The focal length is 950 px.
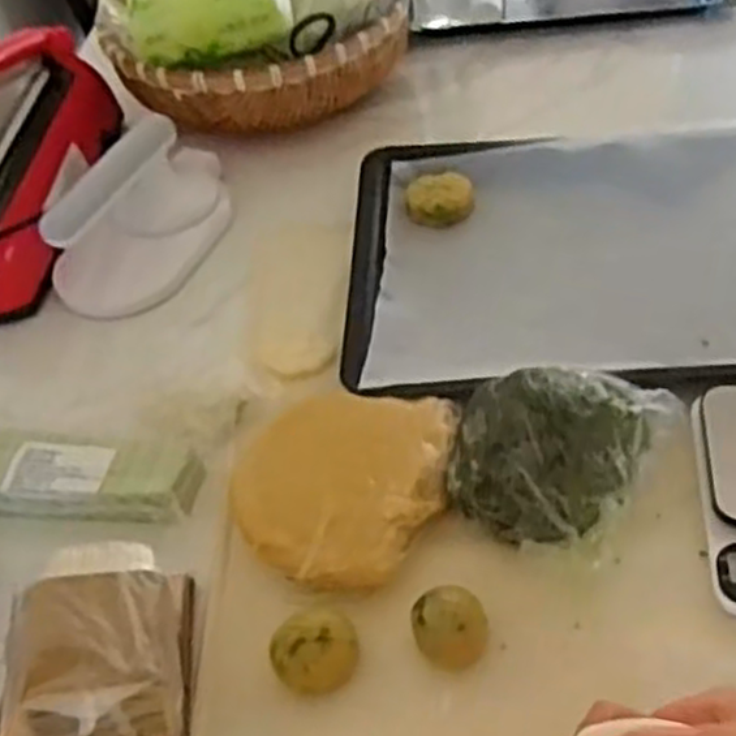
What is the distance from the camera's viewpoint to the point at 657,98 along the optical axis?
993 millimetres

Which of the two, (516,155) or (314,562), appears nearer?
(314,562)

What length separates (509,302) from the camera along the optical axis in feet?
2.576

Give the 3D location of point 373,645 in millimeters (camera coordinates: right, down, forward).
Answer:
(4, 174, 590)

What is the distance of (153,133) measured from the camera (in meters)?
0.900

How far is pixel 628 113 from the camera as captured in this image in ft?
3.248

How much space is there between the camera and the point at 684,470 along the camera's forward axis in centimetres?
63.6

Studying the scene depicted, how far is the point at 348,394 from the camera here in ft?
2.370

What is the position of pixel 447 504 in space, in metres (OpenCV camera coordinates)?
(0.054, 0.093, 0.640)

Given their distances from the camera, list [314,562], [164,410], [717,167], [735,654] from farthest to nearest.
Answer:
[717,167] → [164,410] → [314,562] → [735,654]

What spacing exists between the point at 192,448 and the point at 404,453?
0.158 m

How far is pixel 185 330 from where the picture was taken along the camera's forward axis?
0.824 m

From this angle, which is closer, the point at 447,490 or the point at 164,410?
the point at 447,490

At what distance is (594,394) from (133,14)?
1.836 ft

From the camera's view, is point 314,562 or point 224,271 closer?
point 314,562

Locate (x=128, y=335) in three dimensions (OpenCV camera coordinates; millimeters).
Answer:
(-193, -23, 839)

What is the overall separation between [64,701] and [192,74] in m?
0.607

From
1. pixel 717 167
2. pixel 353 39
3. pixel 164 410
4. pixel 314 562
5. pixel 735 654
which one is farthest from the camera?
pixel 353 39

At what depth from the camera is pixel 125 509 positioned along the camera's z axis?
68.5cm

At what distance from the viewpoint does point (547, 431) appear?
0.606 metres

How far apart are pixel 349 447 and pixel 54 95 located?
0.516m

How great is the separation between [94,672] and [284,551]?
150 millimetres

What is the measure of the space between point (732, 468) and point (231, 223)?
0.512m
